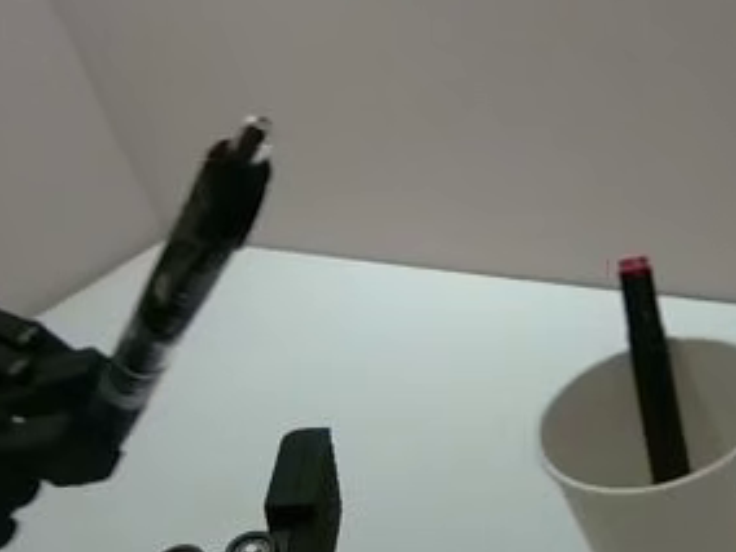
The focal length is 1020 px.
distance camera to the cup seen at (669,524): 12.9 in.
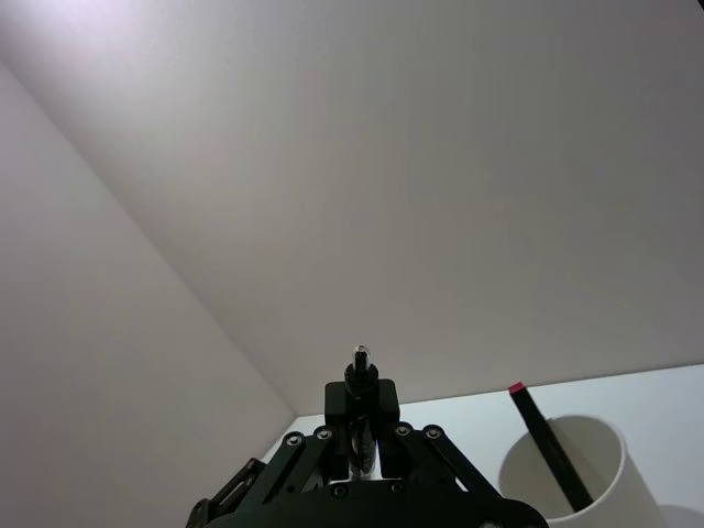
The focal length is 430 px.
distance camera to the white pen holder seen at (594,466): 11.7 in.
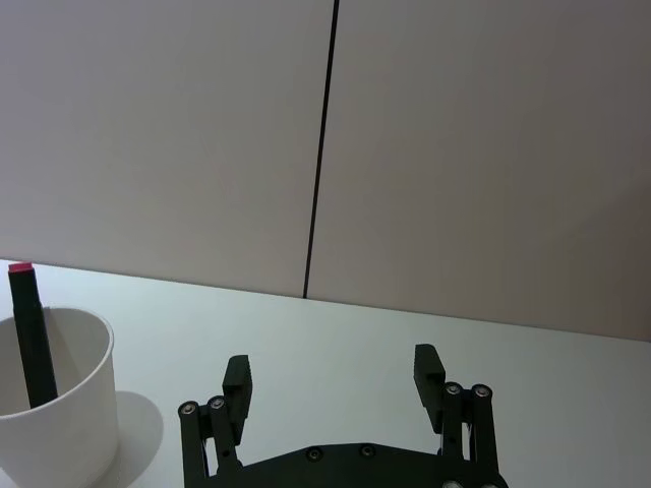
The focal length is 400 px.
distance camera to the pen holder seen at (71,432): 9.3 in.
